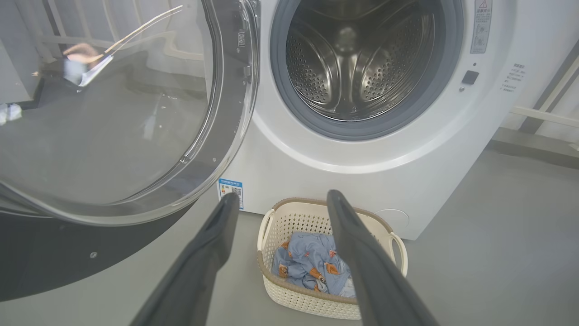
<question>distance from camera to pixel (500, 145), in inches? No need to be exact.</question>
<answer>45</answer>
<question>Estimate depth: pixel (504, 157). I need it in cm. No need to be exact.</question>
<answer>112</answer>
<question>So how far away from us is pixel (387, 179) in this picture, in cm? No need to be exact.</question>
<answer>50</answer>
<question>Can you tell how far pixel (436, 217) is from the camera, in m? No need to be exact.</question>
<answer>0.71</answer>
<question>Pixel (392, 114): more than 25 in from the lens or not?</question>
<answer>No</answer>
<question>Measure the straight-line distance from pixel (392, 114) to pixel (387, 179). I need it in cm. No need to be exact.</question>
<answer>15</answer>
